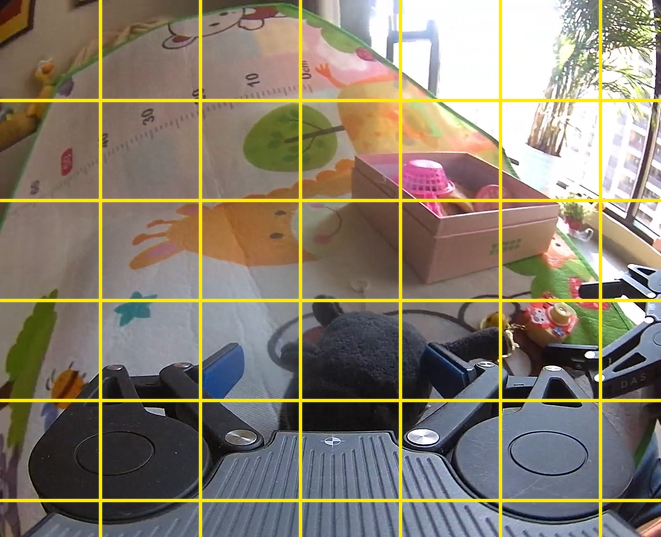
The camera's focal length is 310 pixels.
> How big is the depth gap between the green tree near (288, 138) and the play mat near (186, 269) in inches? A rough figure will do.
roughly 8 inches
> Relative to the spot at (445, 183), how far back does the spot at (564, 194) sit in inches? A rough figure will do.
roughly 44 inches
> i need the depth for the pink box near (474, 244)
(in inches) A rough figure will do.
roughly 11 inches
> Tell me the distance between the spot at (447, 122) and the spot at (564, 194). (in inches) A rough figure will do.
roughly 60 inches
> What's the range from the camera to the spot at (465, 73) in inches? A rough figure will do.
roughly 82 inches
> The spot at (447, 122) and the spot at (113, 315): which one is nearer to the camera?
the spot at (113, 315)
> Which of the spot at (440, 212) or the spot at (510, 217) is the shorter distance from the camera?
the spot at (510, 217)
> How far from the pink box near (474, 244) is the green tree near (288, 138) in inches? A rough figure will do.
roughly 14 inches
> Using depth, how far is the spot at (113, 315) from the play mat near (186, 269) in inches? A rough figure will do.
roughly 4 inches
